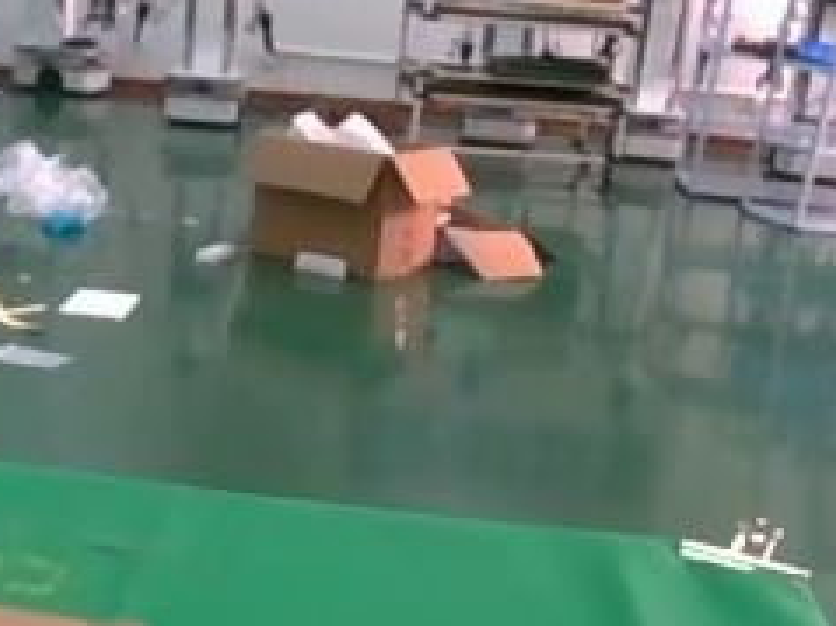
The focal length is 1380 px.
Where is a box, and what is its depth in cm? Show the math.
Pixel: (327, 197)
Opposite edges: (255, 197), (436, 217)
Size in the image = √((436 - 255)² + (217 - 197)²) = 182 px
Real size ≈ 60.8 cm
Depth = focal length × real size / size in the image = 1380 × 60.8 / 182 = 461.0 cm
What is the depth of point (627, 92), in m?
6.679
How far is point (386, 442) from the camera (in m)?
3.197
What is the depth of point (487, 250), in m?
4.751
